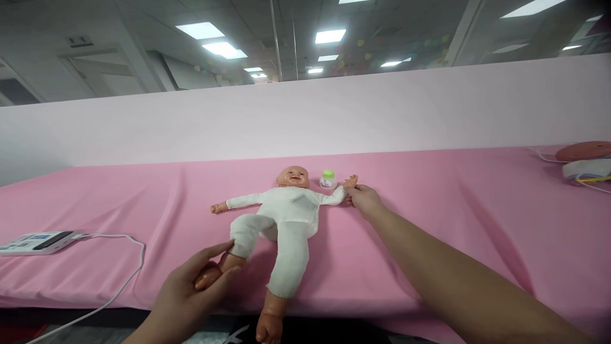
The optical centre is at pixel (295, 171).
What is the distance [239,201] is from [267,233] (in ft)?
0.586

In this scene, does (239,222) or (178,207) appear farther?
(178,207)

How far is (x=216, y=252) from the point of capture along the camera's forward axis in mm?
250

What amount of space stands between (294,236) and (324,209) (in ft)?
0.592

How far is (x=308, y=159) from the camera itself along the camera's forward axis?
85.9 centimetres

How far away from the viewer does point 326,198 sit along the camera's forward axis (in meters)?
0.454

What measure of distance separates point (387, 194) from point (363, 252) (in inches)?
11.08

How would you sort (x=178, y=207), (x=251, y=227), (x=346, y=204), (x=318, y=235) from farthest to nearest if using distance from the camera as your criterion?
(x=178, y=207) > (x=346, y=204) > (x=318, y=235) > (x=251, y=227)

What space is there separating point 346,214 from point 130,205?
76.2 cm

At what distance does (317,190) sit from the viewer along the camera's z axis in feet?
1.861

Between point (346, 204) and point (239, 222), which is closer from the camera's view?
point (239, 222)

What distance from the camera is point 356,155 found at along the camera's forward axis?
0.820 m

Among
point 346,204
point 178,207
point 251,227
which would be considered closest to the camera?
point 251,227

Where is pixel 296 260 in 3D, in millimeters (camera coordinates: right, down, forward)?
(1, 199, 256)

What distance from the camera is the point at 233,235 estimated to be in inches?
11.09

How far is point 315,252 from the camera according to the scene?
1.072 ft

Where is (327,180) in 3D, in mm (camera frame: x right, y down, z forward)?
(112, 41, 523)

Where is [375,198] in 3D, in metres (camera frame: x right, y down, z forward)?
(0.194, 0.086, 0.370)

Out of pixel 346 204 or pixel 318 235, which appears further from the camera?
pixel 346 204

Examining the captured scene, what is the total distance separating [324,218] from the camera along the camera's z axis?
419mm

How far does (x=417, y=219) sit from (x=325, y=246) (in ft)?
0.899

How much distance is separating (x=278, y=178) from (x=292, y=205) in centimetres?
15.7

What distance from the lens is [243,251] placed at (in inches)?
10.48
